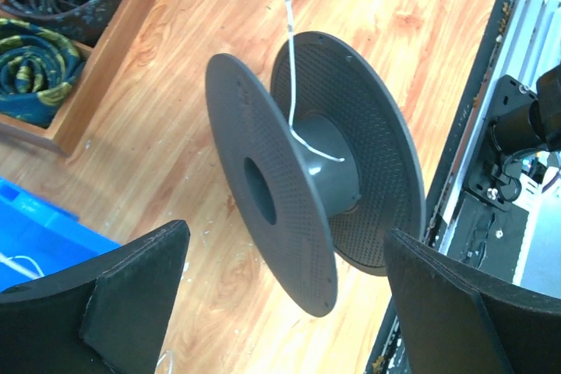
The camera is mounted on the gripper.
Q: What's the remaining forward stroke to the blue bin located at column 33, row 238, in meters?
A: 0.070 m from the fingertips.
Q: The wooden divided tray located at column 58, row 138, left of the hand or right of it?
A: I'm going with left.
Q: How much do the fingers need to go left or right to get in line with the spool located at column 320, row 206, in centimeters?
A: Around 1.7 cm to the right.
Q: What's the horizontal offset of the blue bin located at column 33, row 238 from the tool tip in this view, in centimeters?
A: Close to 22.3 cm to the left.
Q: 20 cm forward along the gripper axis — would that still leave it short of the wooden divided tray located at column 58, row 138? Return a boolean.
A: False
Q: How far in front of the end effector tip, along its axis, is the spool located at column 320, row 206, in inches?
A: Approx. 0.7 in.
